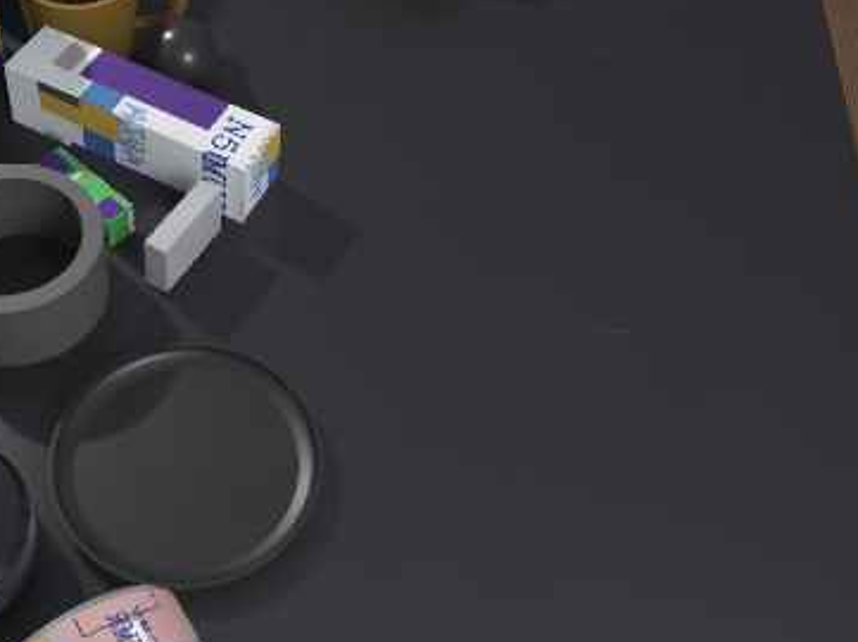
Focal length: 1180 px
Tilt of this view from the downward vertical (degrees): 35
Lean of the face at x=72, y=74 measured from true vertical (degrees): 90
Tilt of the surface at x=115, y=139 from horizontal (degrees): 90
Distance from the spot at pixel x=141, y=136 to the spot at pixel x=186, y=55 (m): 0.072
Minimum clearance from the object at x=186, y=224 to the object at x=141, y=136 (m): 0.009
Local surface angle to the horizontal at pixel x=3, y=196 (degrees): 90
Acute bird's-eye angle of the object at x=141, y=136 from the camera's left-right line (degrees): 24
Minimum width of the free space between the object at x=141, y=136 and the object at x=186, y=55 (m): 0.022
